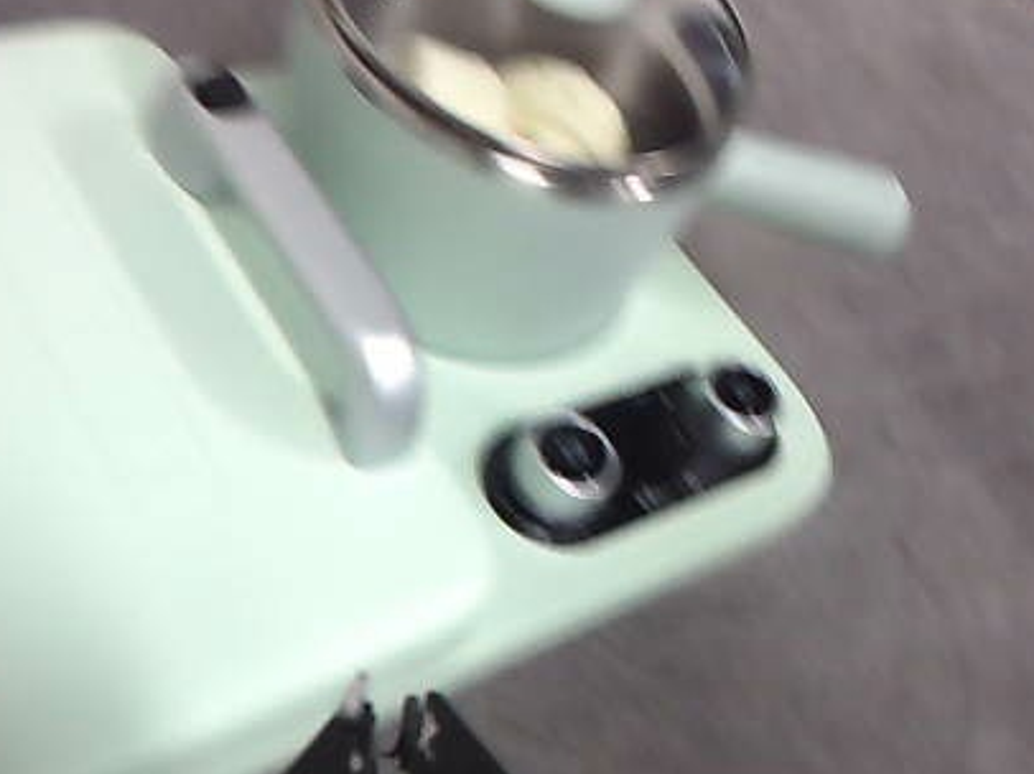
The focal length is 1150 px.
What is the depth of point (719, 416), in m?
0.411
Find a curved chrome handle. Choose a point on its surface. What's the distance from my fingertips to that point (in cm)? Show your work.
Where the fingertips would meet: pixel (402, 734), depth ≈ 12.3 cm
Curved chrome handle: pixel (212, 138), depth ≈ 34.5 cm
Ahead = object depth − fingertip depth = 34.5 − 12.3 = 22.2 cm
Right of the fingertips ≈ -5.5 cm
Down from the fingertips ≈ -12.4 cm
Total distance = √(ahead² + right² + down²) = √(22.2² + (-5.5)² + (-12.4)²) = 26.0 cm
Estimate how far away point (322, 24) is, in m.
0.361
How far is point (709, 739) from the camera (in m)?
0.419
